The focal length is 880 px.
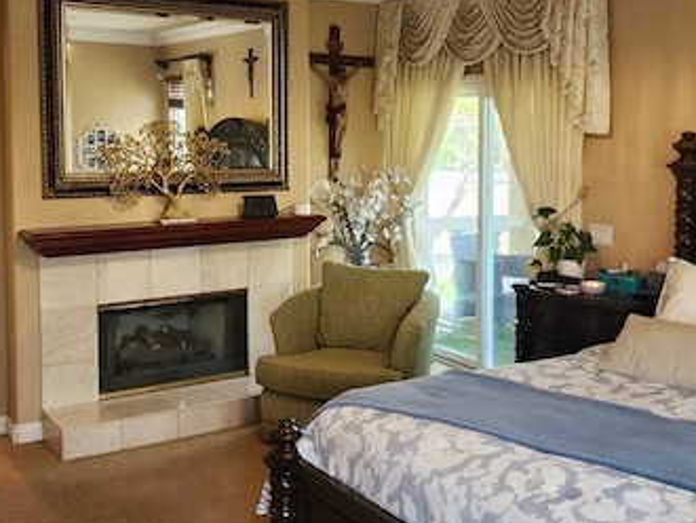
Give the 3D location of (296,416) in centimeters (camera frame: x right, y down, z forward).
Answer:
(-25, 76, 443)

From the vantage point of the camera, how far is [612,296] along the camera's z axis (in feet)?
13.4

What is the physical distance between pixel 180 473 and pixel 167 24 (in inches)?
93.7

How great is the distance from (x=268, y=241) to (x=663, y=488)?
10.9 ft

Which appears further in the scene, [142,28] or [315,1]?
[315,1]

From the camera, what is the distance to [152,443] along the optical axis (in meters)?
4.65

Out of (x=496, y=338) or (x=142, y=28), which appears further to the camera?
(x=496, y=338)

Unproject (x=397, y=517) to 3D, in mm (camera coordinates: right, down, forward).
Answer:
(150, 756, 2681)

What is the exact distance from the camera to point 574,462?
243 centimetres

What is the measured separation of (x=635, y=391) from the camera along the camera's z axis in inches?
124

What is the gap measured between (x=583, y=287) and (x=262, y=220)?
1.85m

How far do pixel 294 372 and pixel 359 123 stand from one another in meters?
2.32

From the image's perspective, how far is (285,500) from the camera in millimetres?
3195

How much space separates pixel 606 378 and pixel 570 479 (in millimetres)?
1053

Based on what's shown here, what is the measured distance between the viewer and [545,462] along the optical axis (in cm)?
245

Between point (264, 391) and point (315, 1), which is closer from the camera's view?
point (264, 391)

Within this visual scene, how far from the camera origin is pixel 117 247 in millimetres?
4606

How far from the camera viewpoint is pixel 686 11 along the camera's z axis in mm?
4042

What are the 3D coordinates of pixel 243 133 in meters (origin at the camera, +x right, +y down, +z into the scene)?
(-0.61, -0.75, 5.11)

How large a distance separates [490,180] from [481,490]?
11.2 ft

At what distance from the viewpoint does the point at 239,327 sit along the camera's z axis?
5.26 m
